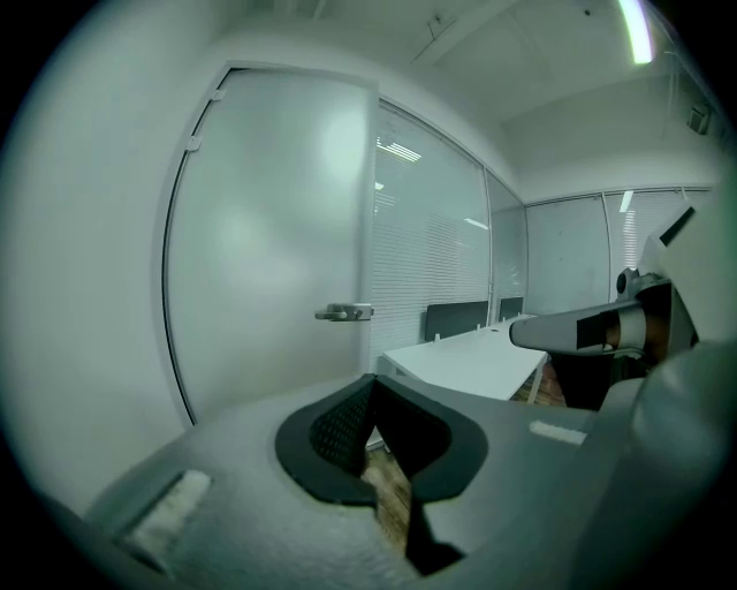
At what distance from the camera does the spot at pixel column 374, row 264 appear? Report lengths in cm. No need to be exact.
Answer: 85 cm.
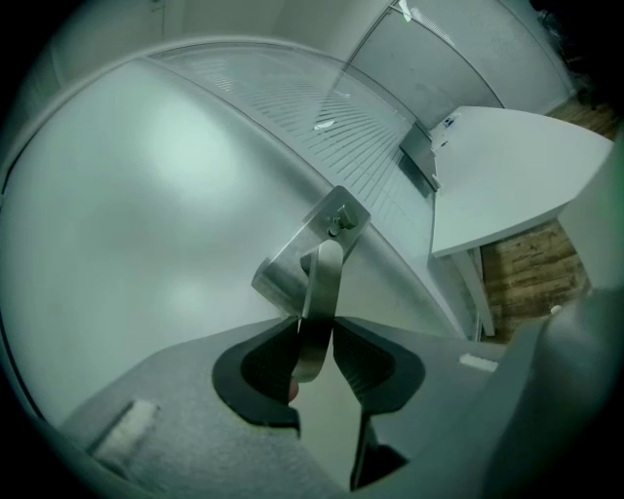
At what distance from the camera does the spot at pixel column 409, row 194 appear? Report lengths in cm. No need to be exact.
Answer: 43 cm.
